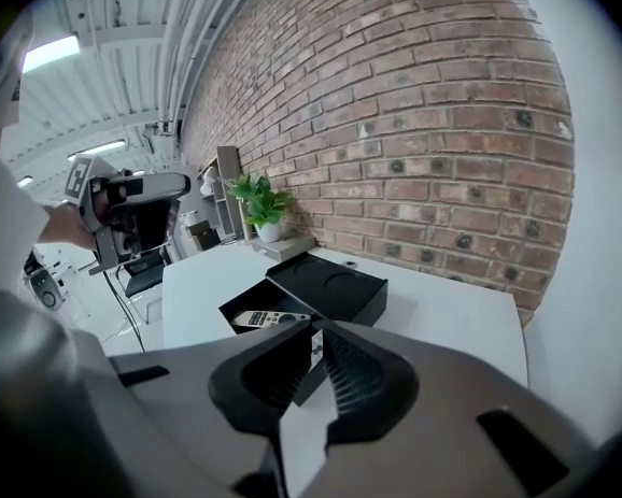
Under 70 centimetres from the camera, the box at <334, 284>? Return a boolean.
True

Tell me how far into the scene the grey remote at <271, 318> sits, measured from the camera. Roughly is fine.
That's 31 centimetres.

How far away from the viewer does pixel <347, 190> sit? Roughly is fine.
About 50 centimetres from the camera.

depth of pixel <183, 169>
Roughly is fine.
Looks like 161 centimetres.

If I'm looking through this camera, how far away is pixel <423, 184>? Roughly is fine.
Looks like 34 centimetres.

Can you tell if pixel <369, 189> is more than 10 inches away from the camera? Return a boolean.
True

